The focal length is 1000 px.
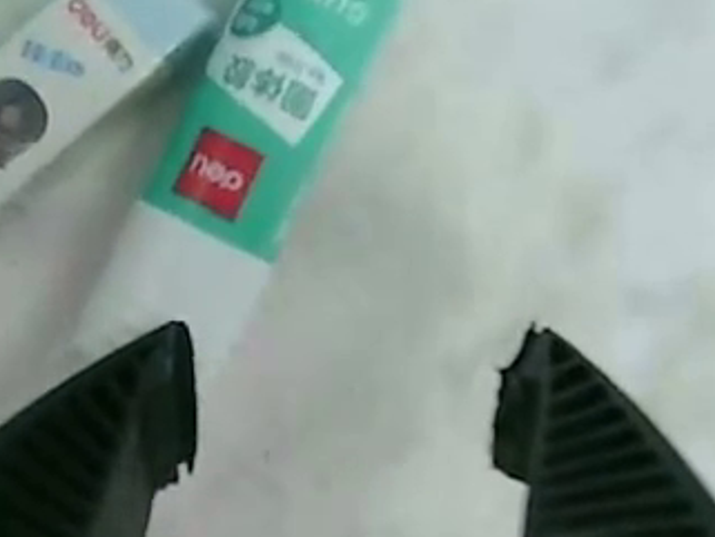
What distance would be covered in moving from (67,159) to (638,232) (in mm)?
88

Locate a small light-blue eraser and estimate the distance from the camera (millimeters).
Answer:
[16,134], 140 millimeters

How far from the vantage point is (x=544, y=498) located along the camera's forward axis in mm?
105

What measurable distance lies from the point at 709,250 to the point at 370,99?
56 millimetres

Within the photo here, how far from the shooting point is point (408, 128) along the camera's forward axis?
0.157 meters

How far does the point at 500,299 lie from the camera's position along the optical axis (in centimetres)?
15.7

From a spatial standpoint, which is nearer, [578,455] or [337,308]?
[578,455]

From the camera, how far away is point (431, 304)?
157 millimetres

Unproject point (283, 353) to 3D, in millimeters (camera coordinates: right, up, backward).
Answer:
(-11, -13, -156)

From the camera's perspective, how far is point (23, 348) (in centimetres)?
15.3

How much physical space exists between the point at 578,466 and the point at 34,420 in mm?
60

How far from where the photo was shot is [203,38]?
0.491 feet

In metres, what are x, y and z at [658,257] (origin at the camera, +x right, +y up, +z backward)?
(0.045, 0.002, -0.158)

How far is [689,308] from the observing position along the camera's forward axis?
158 mm

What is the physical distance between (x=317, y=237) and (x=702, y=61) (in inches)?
2.51

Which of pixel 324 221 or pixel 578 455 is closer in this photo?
pixel 578 455

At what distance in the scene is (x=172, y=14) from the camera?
0.142 meters
